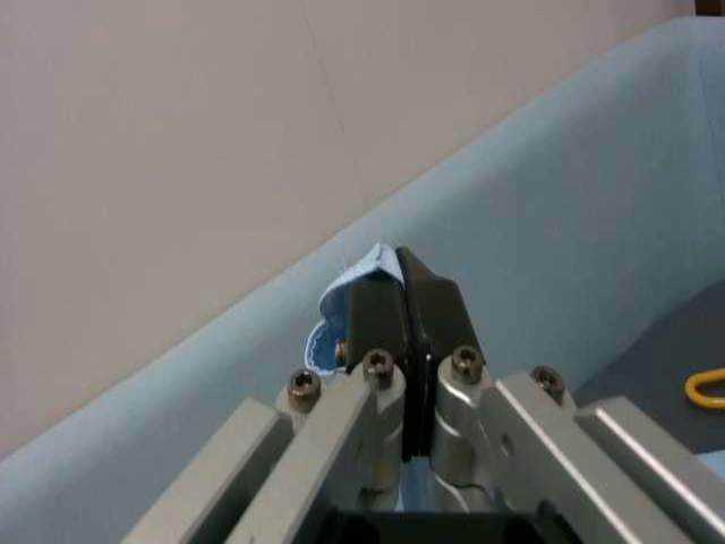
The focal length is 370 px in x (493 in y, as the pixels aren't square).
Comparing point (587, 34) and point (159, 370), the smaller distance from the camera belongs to point (159, 370).
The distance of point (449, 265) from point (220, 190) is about 35 cm.
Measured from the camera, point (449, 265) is 55 cm away.
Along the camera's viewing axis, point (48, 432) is 50 cm out.
